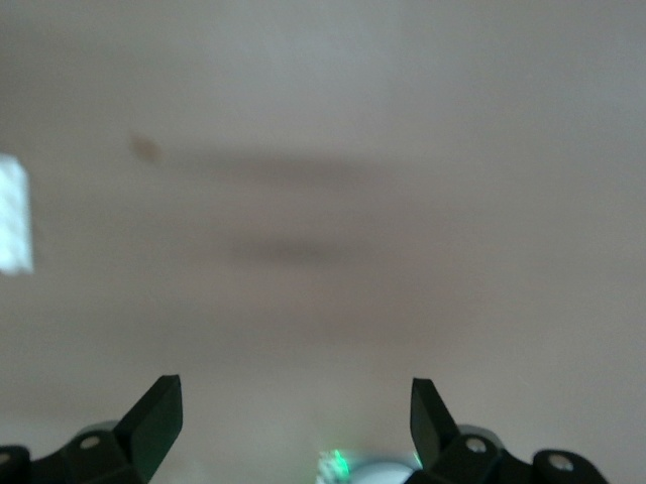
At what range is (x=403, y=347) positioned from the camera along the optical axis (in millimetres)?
558

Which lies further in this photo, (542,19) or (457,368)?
(457,368)

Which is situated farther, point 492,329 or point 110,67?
point 492,329

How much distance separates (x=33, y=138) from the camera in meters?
0.432

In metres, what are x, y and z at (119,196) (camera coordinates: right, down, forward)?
(-0.243, -0.056, 0.459)

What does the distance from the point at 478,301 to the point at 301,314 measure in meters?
0.246

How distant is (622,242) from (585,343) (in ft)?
0.526

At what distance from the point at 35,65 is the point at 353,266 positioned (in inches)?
16.42

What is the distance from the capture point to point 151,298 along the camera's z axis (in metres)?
0.508

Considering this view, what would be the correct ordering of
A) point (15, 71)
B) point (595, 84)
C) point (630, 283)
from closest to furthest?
point (15, 71), point (595, 84), point (630, 283)

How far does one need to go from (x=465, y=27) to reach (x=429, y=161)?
0.478 feet

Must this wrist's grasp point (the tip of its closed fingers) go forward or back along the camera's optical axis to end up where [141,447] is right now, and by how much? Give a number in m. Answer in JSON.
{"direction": "back", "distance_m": 0.046}

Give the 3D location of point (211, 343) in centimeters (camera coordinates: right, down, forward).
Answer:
(-15.7, 13.7, 53.6)

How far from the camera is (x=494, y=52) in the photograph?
16.78 inches

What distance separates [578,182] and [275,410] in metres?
0.523

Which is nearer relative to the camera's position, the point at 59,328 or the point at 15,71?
the point at 15,71

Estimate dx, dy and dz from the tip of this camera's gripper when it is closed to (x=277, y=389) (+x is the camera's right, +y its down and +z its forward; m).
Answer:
(-0.060, 0.155, 0.408)

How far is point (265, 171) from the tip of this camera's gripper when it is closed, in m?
0.334

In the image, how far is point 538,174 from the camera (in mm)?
480

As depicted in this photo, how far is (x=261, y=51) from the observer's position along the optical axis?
41.2 centimetres

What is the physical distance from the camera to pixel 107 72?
411 mm

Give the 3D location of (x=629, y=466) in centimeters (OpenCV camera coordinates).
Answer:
(52.6, 38.6, 67.3)

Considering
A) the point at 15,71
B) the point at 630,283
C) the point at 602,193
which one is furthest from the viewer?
the point at 630,283

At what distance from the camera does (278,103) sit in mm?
432

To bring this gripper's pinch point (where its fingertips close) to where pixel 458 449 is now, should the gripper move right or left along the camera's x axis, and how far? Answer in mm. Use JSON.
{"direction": "right", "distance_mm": 46}

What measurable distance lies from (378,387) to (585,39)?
1.678 ft

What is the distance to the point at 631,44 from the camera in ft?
1.416
